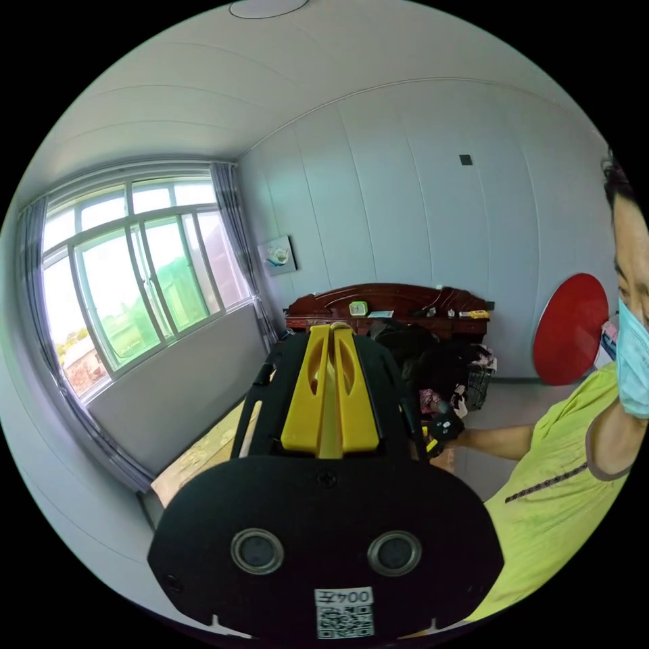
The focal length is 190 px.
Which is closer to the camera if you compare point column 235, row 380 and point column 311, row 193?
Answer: Closer: point column 311, row 193
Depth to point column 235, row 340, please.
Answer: It's roughly 2.30 metres from the lens.
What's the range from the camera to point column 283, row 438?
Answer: Looks like 0.06 metres.
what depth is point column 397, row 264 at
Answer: Somewhere near 1.72 metres.
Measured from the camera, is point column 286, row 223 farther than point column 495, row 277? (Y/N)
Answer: Y
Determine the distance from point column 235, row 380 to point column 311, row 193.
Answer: Close to 2.41 metres.
